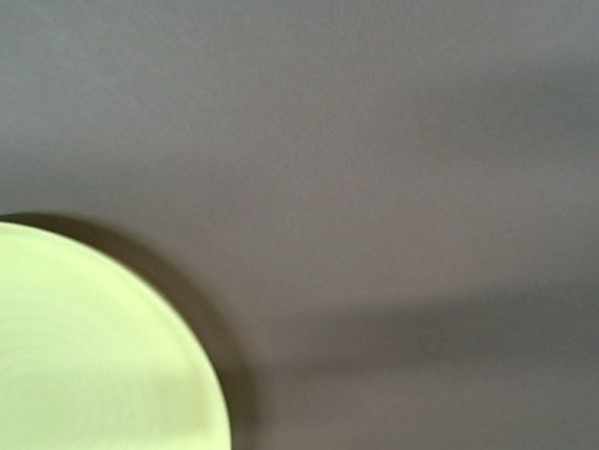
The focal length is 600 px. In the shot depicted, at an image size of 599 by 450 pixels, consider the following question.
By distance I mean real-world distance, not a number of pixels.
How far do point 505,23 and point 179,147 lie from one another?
0.420ft

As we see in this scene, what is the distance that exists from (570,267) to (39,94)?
21.8 centimetres

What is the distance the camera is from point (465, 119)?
0.733 ft

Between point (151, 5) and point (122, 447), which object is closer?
point (151, 5)

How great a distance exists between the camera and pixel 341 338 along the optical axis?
248 millimetres

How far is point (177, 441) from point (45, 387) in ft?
0.207

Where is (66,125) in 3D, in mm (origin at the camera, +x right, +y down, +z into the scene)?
(-90, -38, 236)

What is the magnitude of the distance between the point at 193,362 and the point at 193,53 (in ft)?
0.401

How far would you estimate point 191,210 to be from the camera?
240 millimetres

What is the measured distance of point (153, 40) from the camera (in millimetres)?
226

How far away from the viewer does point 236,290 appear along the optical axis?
24.7 cm

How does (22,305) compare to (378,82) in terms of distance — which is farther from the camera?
(22,305)

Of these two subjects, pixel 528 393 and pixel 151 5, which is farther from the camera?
pixel 528 393

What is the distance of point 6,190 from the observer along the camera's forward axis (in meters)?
0.245

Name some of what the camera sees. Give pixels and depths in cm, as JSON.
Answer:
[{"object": "yellow plate", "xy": [19, 395], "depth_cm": 26.2}]

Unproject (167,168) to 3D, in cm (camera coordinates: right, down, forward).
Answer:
(-5.2, -2.2, 23.7)

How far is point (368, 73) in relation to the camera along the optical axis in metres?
0.222

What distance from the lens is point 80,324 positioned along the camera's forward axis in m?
0.250
